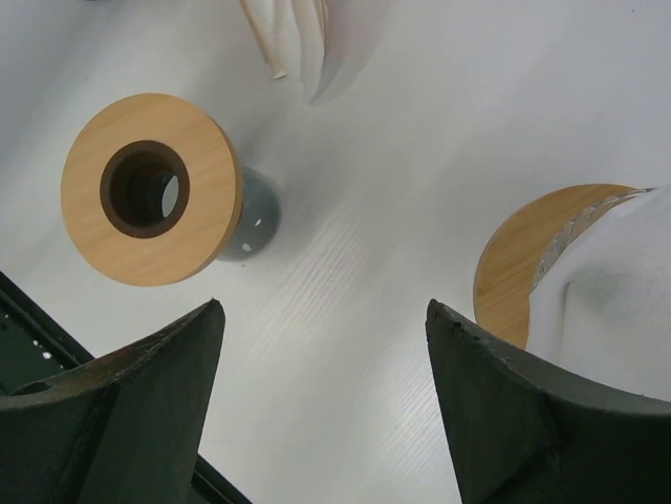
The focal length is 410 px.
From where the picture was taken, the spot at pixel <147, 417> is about 86 millimeters away.
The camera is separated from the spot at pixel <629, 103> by 338 millimeters.
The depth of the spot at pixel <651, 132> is 335 millimeters.
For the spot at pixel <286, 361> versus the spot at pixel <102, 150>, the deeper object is the spot at pixel <286, 361>.
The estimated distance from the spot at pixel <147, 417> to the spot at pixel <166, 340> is 21 millimeters.
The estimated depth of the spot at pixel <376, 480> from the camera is 369 millimeters.
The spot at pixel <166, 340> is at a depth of 102 millimeters.
